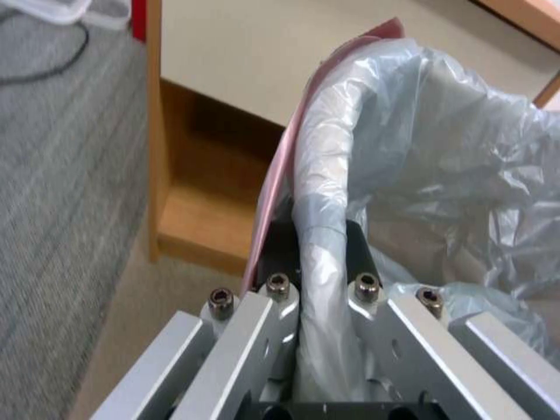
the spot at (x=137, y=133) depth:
0.605 m.
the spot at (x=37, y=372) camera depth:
0.361 m.
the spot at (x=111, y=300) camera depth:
0.431 m.
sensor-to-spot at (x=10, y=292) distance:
0.393 m.
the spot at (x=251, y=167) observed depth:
0.573 m.
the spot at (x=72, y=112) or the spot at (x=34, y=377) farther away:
The spot at (x=72, y=112).
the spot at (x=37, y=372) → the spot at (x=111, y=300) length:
0.103 m.
